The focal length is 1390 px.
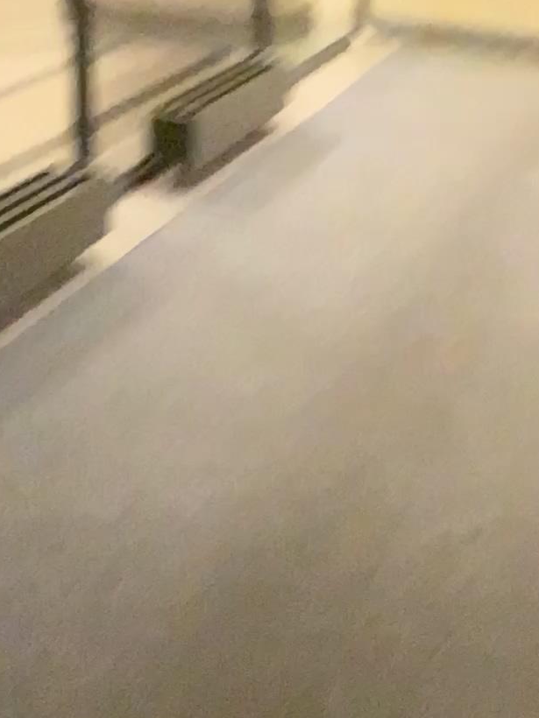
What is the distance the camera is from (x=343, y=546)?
9.76ft

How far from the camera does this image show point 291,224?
16.3 ft

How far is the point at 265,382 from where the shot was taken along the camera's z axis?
3.74 meters

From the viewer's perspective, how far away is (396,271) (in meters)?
4.58

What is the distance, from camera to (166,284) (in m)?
4.41

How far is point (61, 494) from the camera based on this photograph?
10.3ft

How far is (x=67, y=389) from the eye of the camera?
3650 mm

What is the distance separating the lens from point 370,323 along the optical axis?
4154mm

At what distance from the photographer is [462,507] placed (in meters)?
3.14
